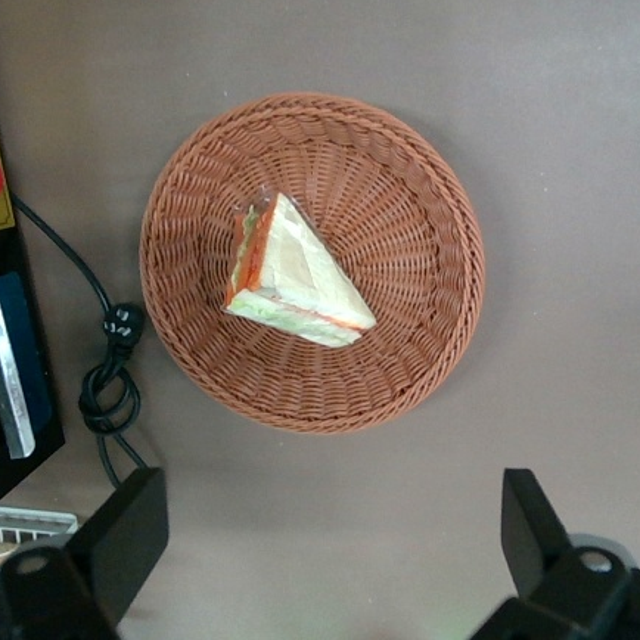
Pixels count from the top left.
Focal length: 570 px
Q1. In the gripper's camera frame: up or down to point at the basket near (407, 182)? Reply in plain English.
A1. For pointing at the basket, the required shift in the wrist image is up.

Q2. What two moves in the plane normal to the approach direction would put the TCP in line with the sandwich? Report lengths in metres. Reply in plain English.
A2. The gripper is lined up with the sandwich once it moves 0.052 m left and 0.018 m up.

Q3. Sideways distance, fingertips to the basket? Report lengths in metres. Reply in plain English.
A3. The arm's lateral step to align the jaws with the basket is 0.036 m right.

Q4. How far ahead, along the approach direction, is the sandwich from the gripper fingers? Report lengths in metres. Reply in plain English.
A4. The sandwich lies ahead of the gripper tips, along the gripper axis, by 0.275 m.

Q5. Quick check: fingertips to the basket, along the approach axis, how far? Report lengths in metres. Reply in plain English.
A5. Along the tool axis, the basket sits beyond the tool tip by 0.346 m.

